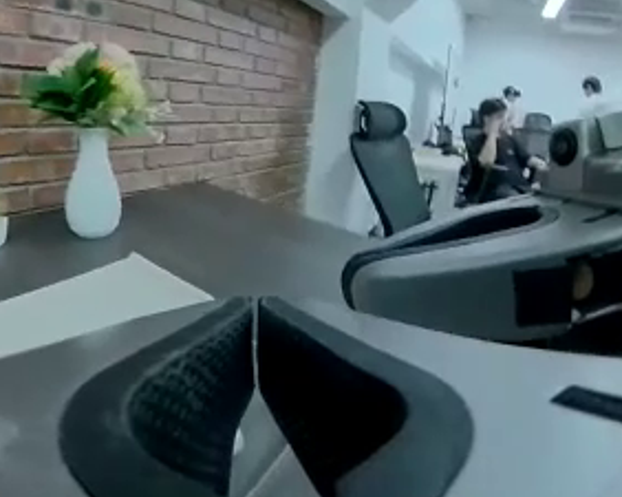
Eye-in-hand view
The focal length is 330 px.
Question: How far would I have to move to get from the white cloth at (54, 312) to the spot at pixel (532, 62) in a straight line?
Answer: About 558.2 cm.

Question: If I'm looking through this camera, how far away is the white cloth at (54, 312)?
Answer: About 25.6 cm.

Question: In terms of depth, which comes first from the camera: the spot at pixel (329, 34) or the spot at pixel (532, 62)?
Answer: The spot at pixel (329, 34).

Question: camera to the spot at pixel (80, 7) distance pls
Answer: About 45.2 cm.

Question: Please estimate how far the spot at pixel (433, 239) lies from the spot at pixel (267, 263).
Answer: About 46.3 cm.

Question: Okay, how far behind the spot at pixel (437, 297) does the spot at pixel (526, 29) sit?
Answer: About 362.1 cm.

